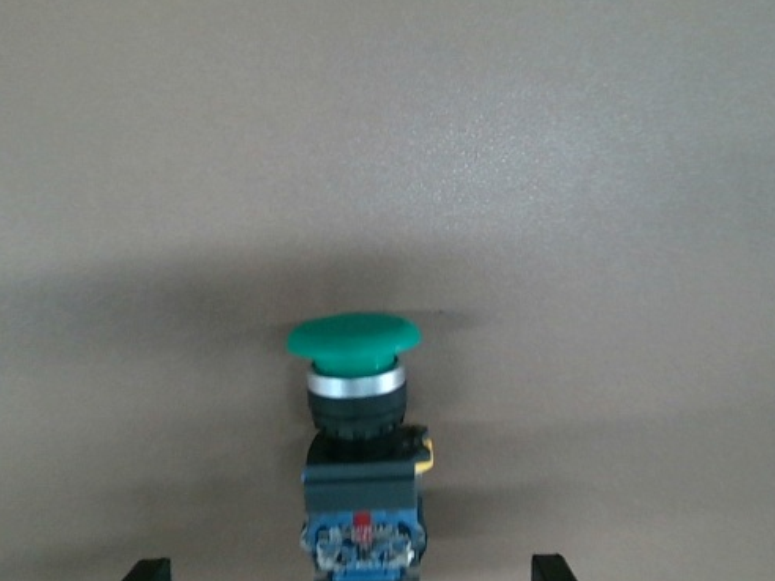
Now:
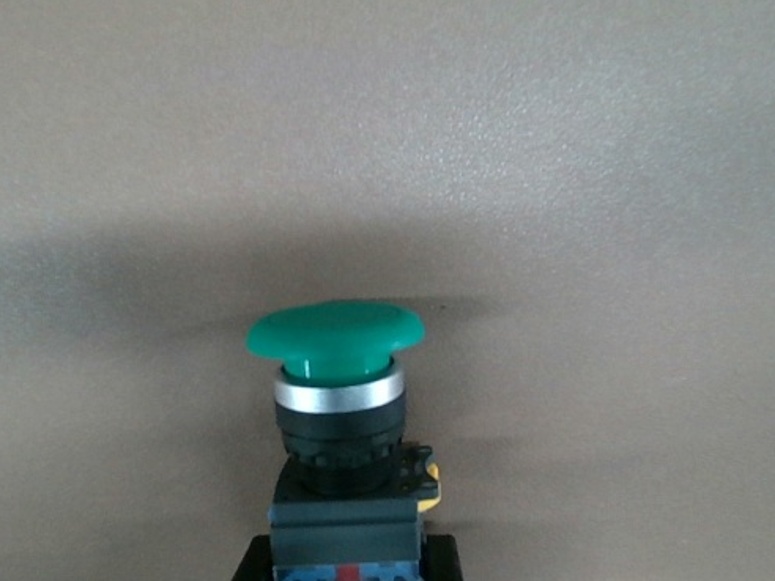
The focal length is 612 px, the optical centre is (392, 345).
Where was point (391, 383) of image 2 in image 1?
[395, 375]
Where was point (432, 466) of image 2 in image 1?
[427, 440]
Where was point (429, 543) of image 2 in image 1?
[424, 496]
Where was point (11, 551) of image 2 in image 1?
[95, 509]
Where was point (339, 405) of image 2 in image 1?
[356, 391]
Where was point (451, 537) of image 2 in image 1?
[448, 496]
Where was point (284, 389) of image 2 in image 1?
[314, 380]
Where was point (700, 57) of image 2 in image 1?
[639, 119]
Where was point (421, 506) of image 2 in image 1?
[418, 467]
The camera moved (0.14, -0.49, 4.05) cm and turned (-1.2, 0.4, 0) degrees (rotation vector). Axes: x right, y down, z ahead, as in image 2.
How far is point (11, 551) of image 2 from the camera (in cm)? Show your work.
In image 1: (95, 509)
Lens distortion: small
Corrected for the turn = (95, 509) rotated by (1.2, -0.4, 0) degrees = (91, 496)
Shift in x = 91 - 11 = 80 px
Pixels from centre = 91 - 392 = -301 px
Depth = (focal length × move right - pixels from centre × move ahead) / shift = (612 × 0.14 - (-301) × 4.05) / 80 = (85.68 - (-1219.05)) / 80 = 1304.73 / 80 = 16.3 cm
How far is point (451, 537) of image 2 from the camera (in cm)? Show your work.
In image 1: (448, 496)
Lens distortion: small
Corrected for the turn = (448, 496) rotated by (1.2, -0.4, 0) degrees = (443, 482)
Shift in y = 482 - 537 = -55 px
Pixels from centre = 482 - 345 = 137 px
Depth = (focal length × move down - pixels from centre × move ahead) / shift = (612 × (-0.49) - 137 × 4.05) / (-55) = (-299.88 - 554.85) / (-55) = -854.73 / (-55) = 15.5 cm
